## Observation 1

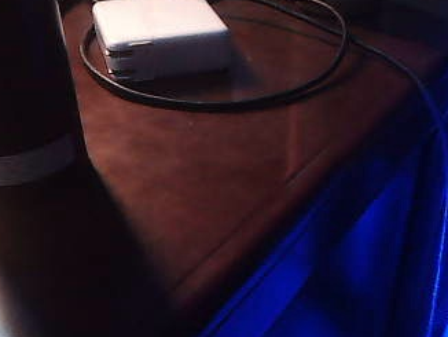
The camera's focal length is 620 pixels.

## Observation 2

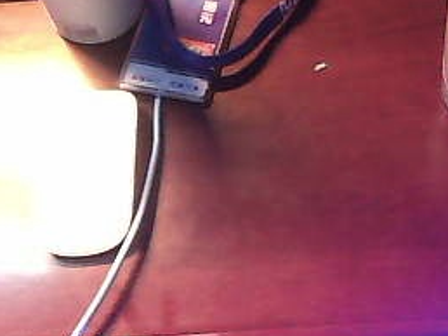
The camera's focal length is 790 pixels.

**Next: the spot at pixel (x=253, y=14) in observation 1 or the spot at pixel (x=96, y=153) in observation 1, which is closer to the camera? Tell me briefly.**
It's the spot at pixel (x=96, y=153) in observation 1.

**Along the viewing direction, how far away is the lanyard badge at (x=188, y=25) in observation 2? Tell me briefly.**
The lanyard badge at (x=188, y=25) in observation 2 sits about 542 millimetres away.

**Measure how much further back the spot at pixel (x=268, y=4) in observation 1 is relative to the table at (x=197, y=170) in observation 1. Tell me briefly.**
That's about 179 millimetres.

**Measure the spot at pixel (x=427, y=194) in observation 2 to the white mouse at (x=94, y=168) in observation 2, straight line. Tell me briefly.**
It's about 204 millimetres.

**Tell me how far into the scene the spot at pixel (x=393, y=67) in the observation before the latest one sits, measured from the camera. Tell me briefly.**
I'd say 425 millimetres.

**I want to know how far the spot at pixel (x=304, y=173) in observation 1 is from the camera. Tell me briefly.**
I'd estimate 324 millimetres.

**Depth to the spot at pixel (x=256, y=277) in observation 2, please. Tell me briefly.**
It's roughly 460 millimetres from the lens.

